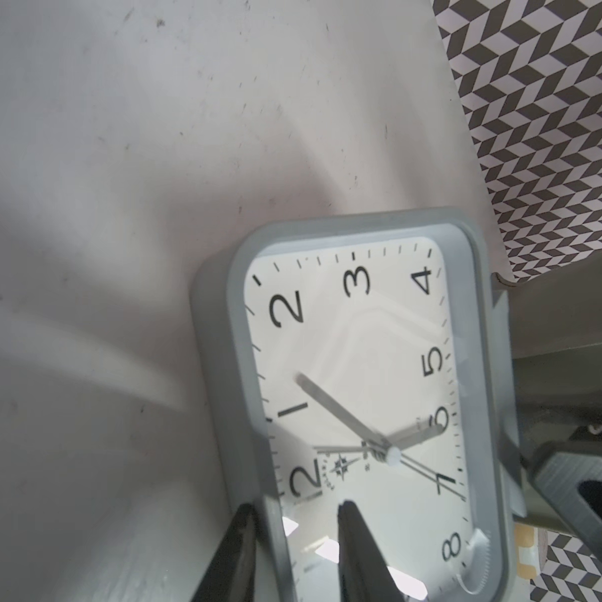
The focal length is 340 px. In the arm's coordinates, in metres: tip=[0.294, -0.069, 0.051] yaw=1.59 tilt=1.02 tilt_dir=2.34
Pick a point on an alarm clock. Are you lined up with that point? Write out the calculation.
Alarm clock: pixel (340, 310)
Spot straight below the gripper: (268, 502)
Offset right in the image ~ 0.030 m
Offset up in the image ~ 0.054 m
Image right, in the arm's axes = (cos(yaw), sin(yaw)) = (cos(1.59), sin(1.59)) = (-0.019, 1.000)
Image up, in the arm's axes = (-sin(yaw), cos(yaw)) = (-1.000, -0.019)
Move = offset right * image right + offset up * image up = 0.030 * (-0.019, 1.000) + 0.054 * (-1.000, -0.019) = (-0.055, 0.029) m
Goal = tip + move = (0.294, -0.069) + (-0.055, 0.029) = (0.239, -0.040) m
Distance to move = sqrt((-0.055)**2 + 0.029**2) = 0.062 m
Lined up (within 0.02 m)? 0.062 >= 0.02, so no
